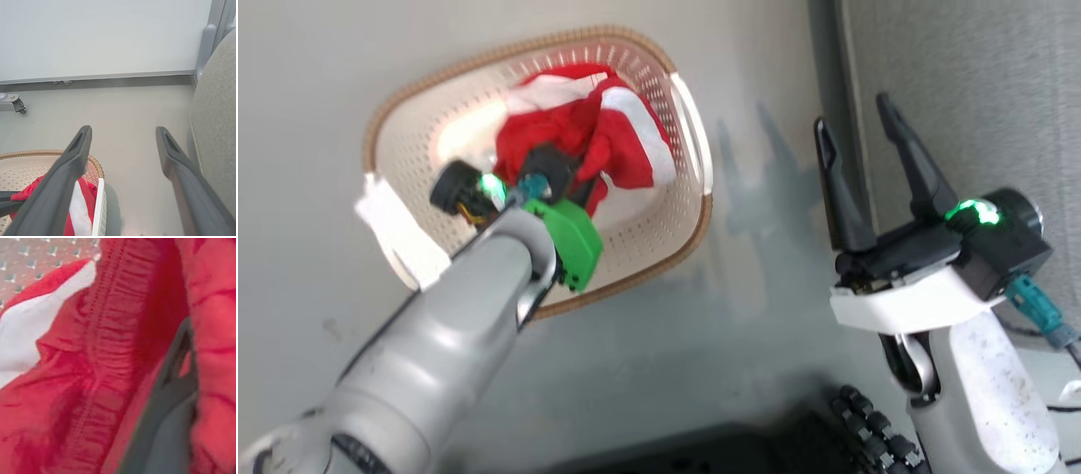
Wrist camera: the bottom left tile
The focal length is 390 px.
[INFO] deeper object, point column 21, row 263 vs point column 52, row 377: Point column 21, row 263
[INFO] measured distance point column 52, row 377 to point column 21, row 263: 0.075 m
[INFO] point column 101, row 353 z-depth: 0.139 m
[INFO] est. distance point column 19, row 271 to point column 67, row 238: 0.028 m
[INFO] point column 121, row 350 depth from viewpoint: 0.135 m
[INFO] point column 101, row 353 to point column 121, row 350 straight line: 0.008 m
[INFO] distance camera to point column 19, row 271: 0.203 m
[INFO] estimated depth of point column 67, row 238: 0.202 m
